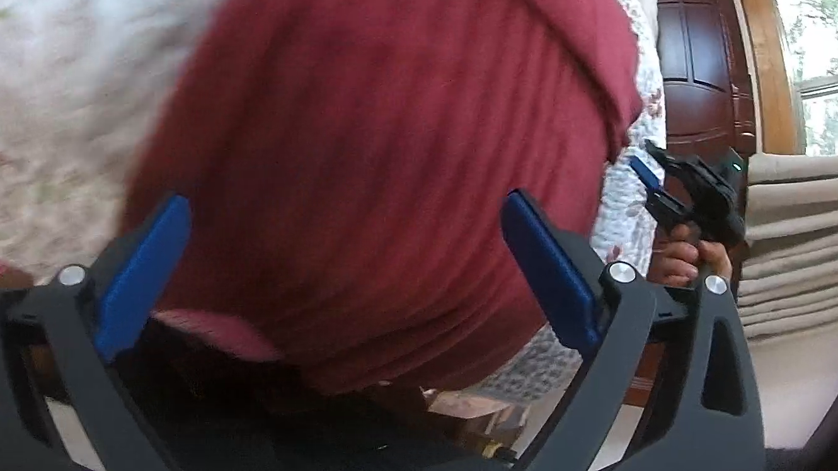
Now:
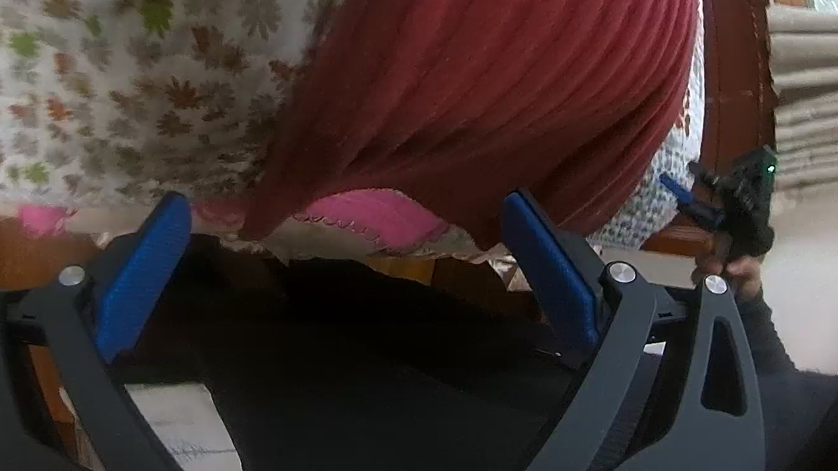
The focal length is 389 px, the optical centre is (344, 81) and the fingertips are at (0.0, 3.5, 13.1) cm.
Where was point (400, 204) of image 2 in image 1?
[243, 330]
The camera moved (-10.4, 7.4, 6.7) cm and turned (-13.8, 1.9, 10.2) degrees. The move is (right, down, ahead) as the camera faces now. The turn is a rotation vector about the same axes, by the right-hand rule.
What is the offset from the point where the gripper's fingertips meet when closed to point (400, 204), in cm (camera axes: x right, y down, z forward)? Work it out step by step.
Match in image 1: (243, 330)
Lens distortion: too large to triangulate
Estimated depth ≈ 24.7 cm
Right of the camera ≈ 3.7 cm
Down from the camera ≈ 8.2 cm
Offset = (right, down, depth) - fingertips = (3.7, 8.2, 24.7) - (0.0, 3.5, 13.1) = (3.7, 4.7, 11.6) cm
Between the fingers? no
